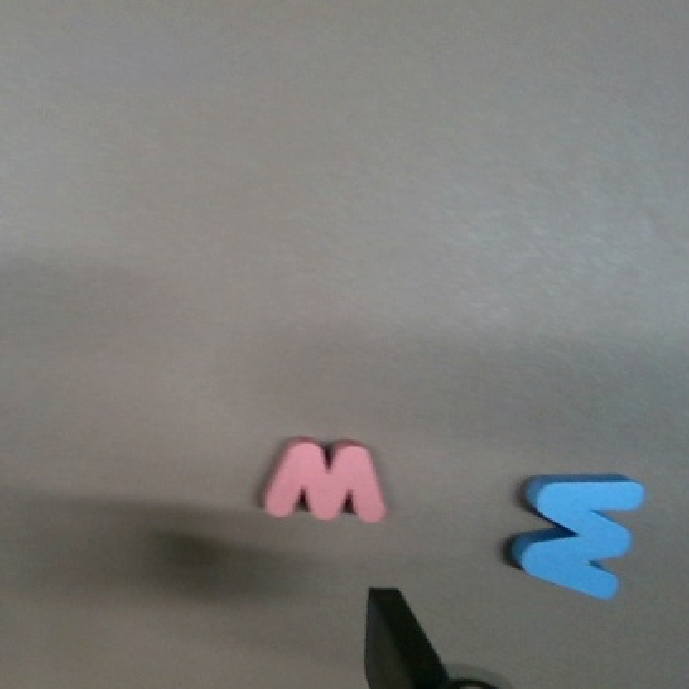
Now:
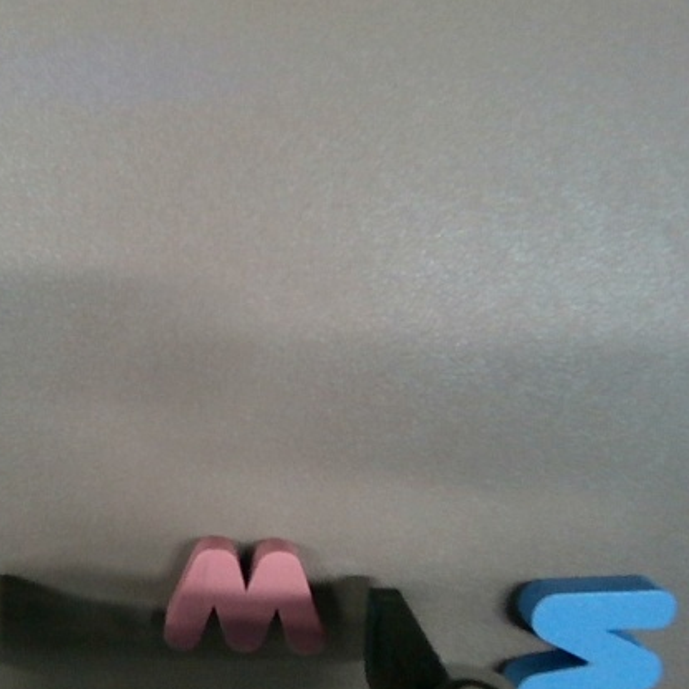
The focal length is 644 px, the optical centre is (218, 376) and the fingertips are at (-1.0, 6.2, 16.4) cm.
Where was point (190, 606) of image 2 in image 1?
[285, 484]
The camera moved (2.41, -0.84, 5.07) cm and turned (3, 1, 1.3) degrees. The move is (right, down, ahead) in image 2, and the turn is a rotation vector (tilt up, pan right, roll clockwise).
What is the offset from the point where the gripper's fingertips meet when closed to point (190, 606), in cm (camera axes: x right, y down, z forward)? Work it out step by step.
In image 1: (285, 484)
Lens distortion: small
Without the rotation = (285, 484) rotated by (-3, -1, -1.3) degrees = (277, 517)
Disparity in y = 517 - 606 = -89 px
Pixels from centre = 517 - 376 = 141 px
Depth = (focal length * move down - pixels from centre * move ahead) / disparity = (644 * (-0.84) - 141 * 5.07) / (-89) = (-540.96 - 714.87) / (-89) = -1255.83 / (-89) = 14.1 cm
Right of the camera = (x - centre x) * depth / focal length = (190 - 218) * 14.1 / 644 = -0.6 cm
Down from the camera = (y - centre y) * depth / focal length = (606 - 376) * 14.1 / 644 = 5.0 cm
From the fingertips = (right, down, depth) - fingertips = (-0.6, 5.0, 14.1) - (-1.0, 6.2, 16.4) = (0.4, -1.2, -2.3) cm
Between the fingers? maybe
